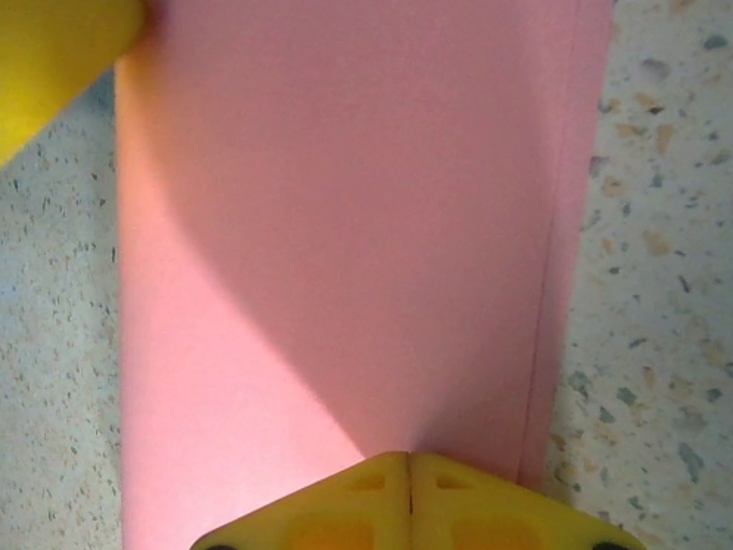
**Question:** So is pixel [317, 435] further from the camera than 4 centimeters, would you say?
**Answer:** yep

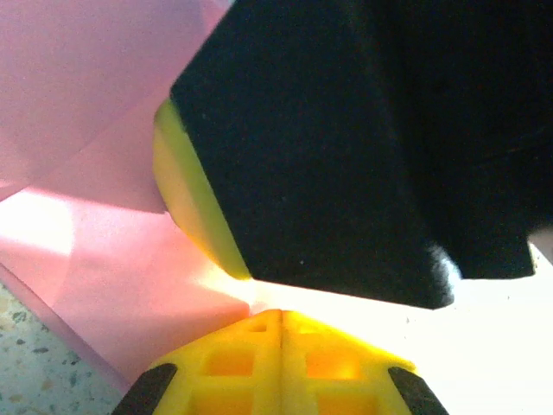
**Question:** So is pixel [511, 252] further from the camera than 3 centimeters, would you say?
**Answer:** yep

